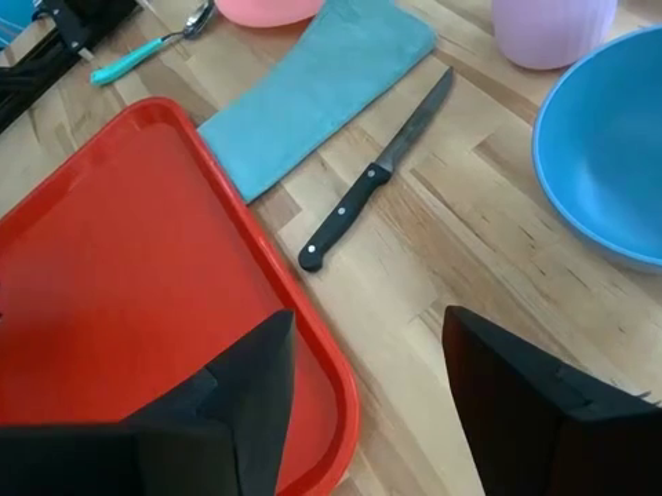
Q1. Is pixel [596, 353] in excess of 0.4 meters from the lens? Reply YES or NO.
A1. NO.

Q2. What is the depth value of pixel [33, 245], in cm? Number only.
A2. 50.6

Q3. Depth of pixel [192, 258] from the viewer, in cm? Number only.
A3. 41.6

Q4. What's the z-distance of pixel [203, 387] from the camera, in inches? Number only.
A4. 2.6

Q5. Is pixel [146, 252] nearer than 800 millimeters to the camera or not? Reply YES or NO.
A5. YES.

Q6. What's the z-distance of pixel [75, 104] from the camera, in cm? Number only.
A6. 58.8

